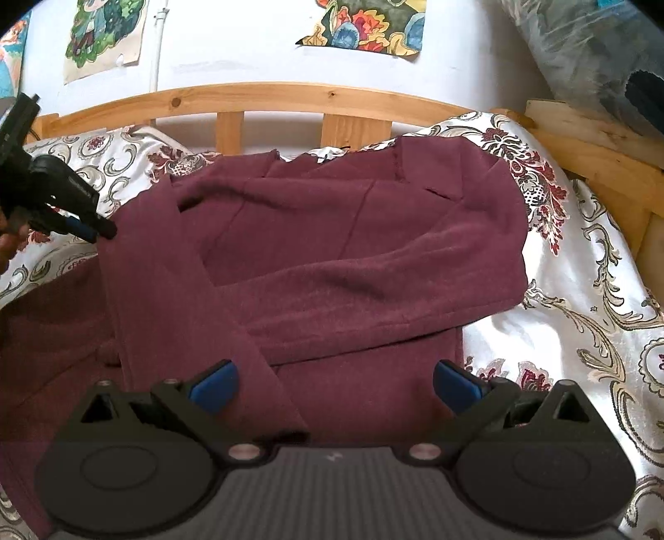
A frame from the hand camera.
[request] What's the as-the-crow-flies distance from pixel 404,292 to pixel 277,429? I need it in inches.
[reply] Best guess: 5.5 in.
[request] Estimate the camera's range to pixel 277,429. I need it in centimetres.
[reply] Roughly 14.4 cm.
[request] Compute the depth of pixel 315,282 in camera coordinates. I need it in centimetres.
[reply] 25.1 cm.
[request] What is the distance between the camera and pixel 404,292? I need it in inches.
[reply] About 9.1 in from the camera.
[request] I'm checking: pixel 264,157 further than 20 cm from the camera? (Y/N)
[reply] Y
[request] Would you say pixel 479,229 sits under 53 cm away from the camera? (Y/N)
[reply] Y
